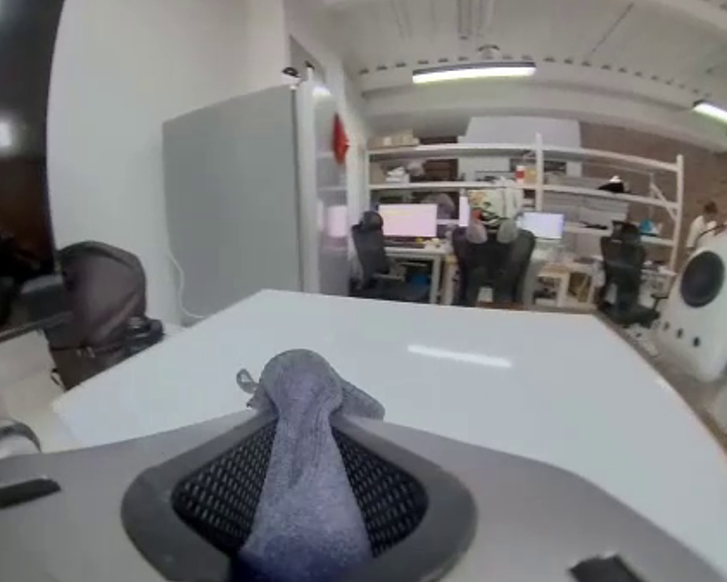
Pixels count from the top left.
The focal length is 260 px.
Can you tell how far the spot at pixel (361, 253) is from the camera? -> approx. 2279 millimeters
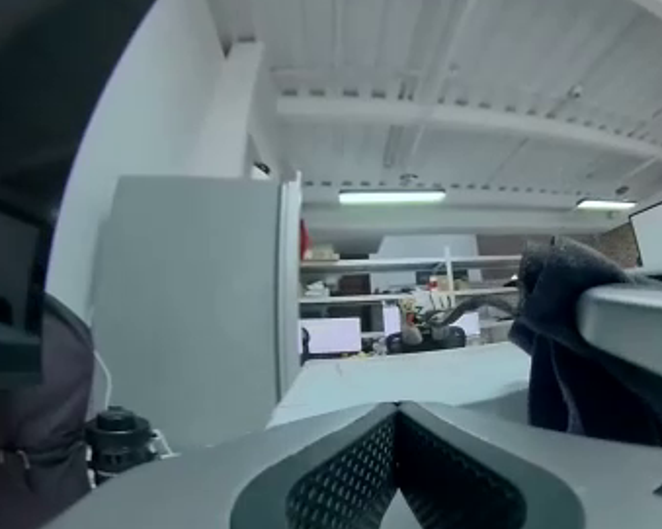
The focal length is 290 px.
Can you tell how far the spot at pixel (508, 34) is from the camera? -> approx. 1443 millimeters
